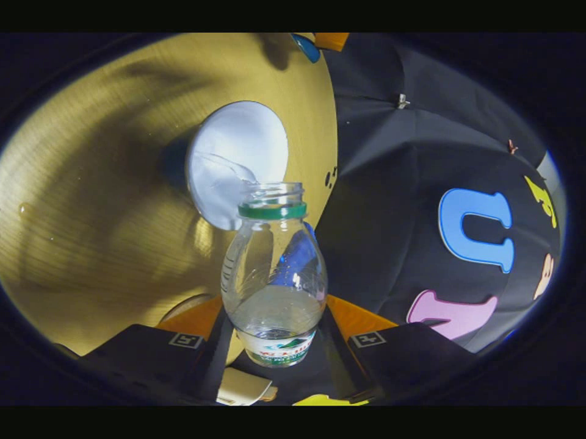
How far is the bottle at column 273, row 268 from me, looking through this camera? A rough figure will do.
It's about 4 in away.
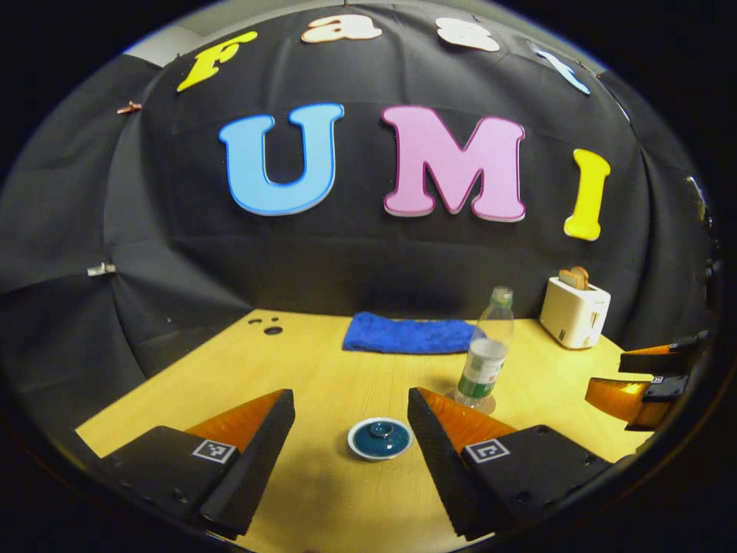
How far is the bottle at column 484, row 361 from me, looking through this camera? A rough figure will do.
It's about 12 in away.
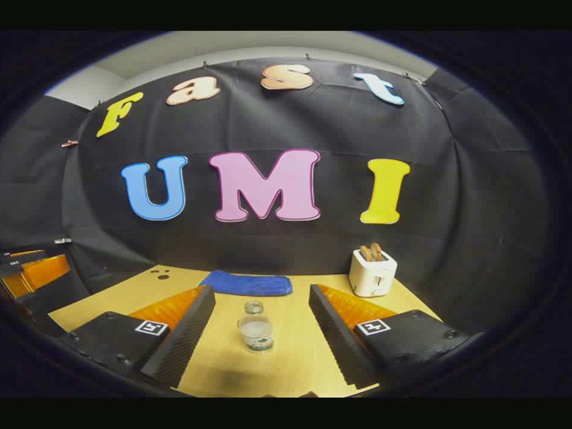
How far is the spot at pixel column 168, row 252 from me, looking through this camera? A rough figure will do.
It's about 30 in away.
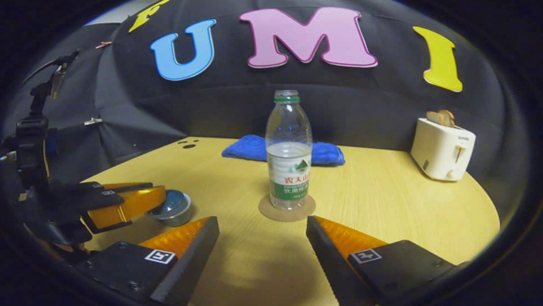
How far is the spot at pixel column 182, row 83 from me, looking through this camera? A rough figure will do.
It's about 27 in away.
